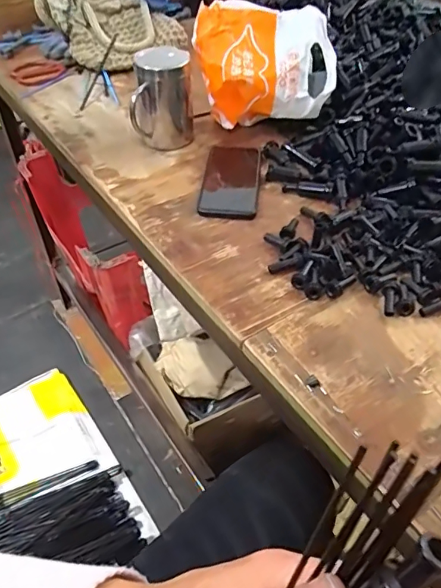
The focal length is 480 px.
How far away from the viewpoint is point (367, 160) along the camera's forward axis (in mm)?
626

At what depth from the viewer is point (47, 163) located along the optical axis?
1094 mm

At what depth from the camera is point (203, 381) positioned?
0.979 metres

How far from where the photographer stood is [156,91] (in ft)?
2.146

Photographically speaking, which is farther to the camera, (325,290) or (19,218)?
(19,218)

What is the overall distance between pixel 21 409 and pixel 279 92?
978mm

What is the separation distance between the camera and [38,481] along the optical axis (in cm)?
107.9

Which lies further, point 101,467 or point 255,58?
point 101,467

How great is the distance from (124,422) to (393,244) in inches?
34.71

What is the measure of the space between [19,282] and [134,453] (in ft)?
2.315

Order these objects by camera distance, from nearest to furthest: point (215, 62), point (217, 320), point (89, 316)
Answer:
point (217, 320), point (215, 62), point (89, 316)

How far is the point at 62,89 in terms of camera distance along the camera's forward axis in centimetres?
84.3

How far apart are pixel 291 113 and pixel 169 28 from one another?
396mm

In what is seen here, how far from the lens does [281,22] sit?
0.670m

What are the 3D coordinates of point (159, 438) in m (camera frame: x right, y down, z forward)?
(-0.149, 0.354, 1.164)

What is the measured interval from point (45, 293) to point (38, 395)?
344 millimetres

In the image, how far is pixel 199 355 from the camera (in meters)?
0.975

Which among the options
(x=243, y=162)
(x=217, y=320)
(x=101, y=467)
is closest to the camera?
(x=217, y=320)

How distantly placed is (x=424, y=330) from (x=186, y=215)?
0.996ft

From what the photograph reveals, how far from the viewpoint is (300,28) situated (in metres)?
0.658

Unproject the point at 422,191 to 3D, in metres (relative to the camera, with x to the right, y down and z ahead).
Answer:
(0.248, -0.126, 0.586)

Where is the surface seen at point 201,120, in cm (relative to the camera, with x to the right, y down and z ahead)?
(-3.1, -27.8, 76.5)

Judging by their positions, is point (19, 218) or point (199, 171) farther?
point (19, 218)
